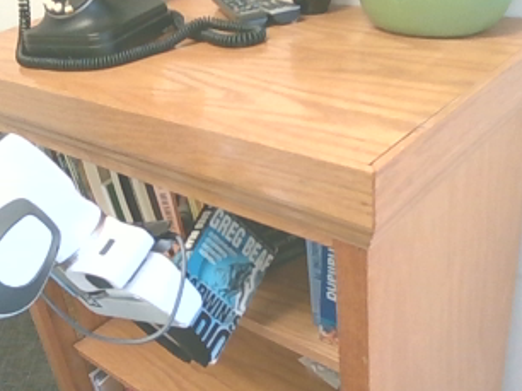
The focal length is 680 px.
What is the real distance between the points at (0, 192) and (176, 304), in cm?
19.7
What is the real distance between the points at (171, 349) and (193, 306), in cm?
13.4
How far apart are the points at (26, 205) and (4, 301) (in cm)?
8.9
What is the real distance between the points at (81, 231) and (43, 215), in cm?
5.3
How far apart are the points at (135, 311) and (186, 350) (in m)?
0.084
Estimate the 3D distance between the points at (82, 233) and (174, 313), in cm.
12.1
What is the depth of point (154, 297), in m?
0.653
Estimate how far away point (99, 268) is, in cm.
65.5
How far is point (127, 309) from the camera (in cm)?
73.6
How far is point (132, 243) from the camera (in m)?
0.659
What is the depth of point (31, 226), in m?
0.610
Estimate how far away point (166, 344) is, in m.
0.787
